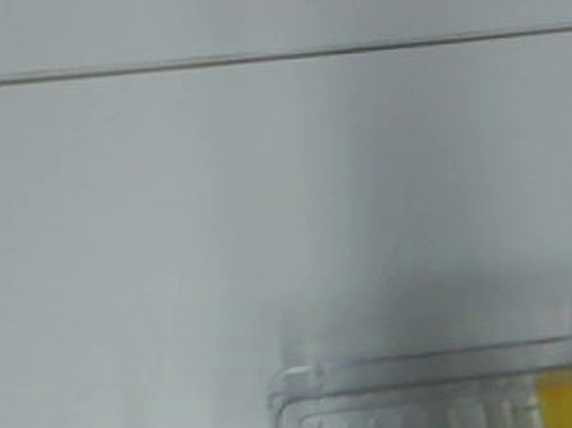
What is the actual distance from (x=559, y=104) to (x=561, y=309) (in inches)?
3.53

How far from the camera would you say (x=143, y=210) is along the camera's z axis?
0.409m

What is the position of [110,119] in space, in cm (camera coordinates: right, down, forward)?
(-7.6, -4.1, 41.9)

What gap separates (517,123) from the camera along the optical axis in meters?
0.409

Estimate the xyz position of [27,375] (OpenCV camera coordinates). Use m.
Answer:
(-0.107, 0.067, 0.396)

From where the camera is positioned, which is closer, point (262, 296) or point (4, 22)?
point (262, 296)

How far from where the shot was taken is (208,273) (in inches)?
15.81

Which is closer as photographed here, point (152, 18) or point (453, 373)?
point (453, 373)

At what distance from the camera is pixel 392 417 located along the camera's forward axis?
384 millimetres

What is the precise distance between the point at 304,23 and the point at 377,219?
0.308 feet

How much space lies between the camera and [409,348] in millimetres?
390

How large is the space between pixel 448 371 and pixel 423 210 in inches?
2.73

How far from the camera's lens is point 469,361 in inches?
15.24

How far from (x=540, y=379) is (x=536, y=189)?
3.19 inches

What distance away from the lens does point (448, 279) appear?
39.6 cm

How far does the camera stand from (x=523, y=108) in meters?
0.410

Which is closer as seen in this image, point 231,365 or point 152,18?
point 231,365

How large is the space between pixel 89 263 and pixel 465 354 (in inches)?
6.41

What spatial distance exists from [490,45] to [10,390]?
25.2 cm

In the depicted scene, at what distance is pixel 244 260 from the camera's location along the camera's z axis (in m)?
0.402

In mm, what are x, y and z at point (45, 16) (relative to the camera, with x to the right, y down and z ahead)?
(-106, -87, 431)
